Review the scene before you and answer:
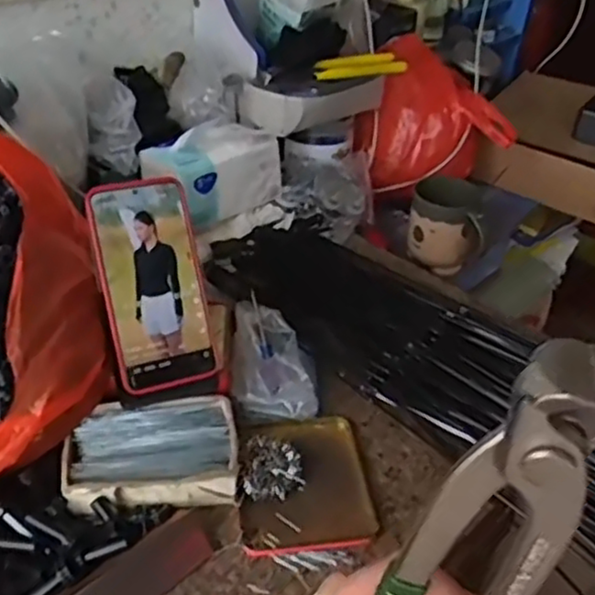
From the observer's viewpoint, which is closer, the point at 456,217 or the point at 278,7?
the point at 456,217

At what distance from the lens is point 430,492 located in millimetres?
577

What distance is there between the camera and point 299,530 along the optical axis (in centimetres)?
53.2

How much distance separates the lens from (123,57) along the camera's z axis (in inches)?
35.95

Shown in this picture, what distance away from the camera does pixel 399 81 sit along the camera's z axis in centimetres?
96.0

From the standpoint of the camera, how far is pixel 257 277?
0.734m

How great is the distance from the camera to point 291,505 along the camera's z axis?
1.795 ft

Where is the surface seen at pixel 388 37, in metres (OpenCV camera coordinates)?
(0.141, -0.403, 1.070)

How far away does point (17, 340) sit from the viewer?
0.497m

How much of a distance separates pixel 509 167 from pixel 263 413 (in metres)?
0.657

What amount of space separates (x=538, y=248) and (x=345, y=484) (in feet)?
2.602

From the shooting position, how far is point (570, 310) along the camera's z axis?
5.066ft

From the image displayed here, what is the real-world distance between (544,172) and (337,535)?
721mm

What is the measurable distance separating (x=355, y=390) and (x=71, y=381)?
0.257 metres

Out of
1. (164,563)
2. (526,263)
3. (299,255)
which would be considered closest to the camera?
(164,563)

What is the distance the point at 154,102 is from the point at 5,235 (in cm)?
38.3

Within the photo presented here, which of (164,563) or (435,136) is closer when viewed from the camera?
(164,563)

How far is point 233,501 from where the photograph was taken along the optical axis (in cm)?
54.6

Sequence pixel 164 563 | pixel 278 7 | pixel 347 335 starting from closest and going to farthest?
pixel 164 563 → pixel 347 335 → pixel 278 7

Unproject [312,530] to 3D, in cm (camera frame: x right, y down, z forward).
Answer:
(1.1, 17.4, 53.2)

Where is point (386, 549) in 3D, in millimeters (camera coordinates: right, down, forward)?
(66, 186, 525)

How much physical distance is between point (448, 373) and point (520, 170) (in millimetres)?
558

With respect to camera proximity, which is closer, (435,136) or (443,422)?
(443,422)
